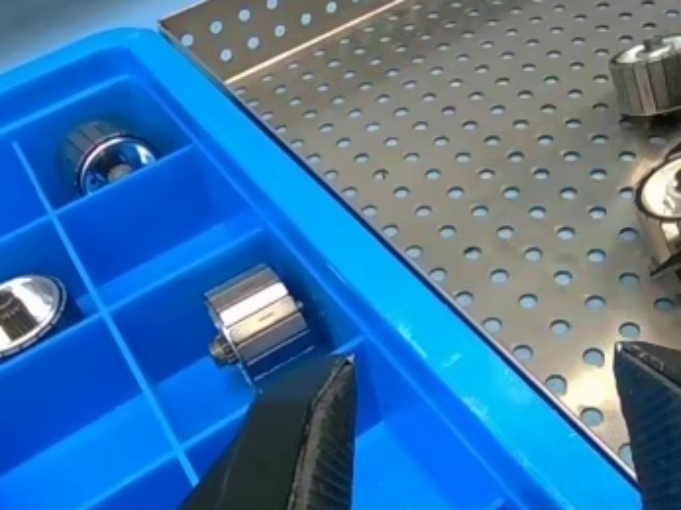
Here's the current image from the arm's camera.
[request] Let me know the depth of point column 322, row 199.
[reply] 0.230 meters
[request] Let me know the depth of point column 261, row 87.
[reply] 0.403 meters
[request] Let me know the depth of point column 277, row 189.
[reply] 0.236 meters
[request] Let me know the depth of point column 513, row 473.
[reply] 0.160 meters
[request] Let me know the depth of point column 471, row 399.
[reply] 0.166 meters
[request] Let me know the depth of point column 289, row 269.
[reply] 0.246 meters
